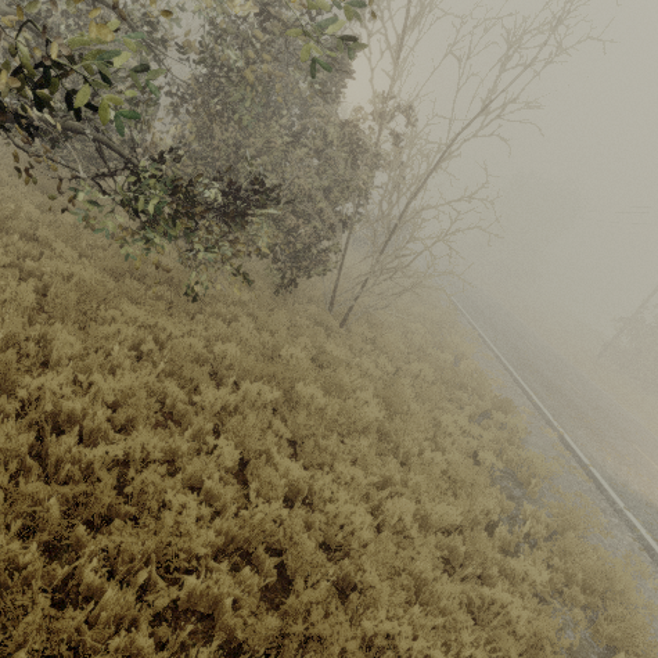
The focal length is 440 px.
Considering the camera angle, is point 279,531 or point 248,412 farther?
point 248,412

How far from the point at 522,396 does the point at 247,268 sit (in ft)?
32.9

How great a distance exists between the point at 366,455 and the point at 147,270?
19.7ft

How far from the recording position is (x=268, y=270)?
11.2 meters

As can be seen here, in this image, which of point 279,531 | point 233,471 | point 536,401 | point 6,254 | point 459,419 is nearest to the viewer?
point 279,531

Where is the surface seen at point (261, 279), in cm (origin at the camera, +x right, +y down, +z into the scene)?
(-183, -135, 1175)

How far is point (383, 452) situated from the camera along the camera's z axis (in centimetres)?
804

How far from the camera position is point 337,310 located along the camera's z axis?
13009 millimetres

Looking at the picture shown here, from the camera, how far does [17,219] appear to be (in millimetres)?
8217

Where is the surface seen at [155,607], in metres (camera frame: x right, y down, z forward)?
(-1.49, 2.38, 3.87)

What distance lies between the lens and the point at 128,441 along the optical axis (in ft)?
16.7

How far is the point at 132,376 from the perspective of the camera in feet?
18.4

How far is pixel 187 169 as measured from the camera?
10335 millimetres

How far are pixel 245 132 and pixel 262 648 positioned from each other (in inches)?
432

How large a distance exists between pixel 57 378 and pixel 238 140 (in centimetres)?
840

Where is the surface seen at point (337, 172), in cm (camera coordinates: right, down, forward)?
(19, -383, 1065)

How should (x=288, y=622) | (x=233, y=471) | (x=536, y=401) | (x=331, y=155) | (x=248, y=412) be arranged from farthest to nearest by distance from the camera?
1. (x=536, y=401)
2. (x=331, y=155)
3. (x=248, y=412)
4. (x=233, y=471)
5. (x=288, y=622)

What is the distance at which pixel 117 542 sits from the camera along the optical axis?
12.7 feet

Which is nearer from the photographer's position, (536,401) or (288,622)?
(288,622)

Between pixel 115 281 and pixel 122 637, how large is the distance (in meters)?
6.85

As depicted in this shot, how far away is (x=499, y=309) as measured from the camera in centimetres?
3256

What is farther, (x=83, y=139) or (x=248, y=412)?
(x=83, y=139)

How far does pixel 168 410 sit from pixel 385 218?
7501 millimetres
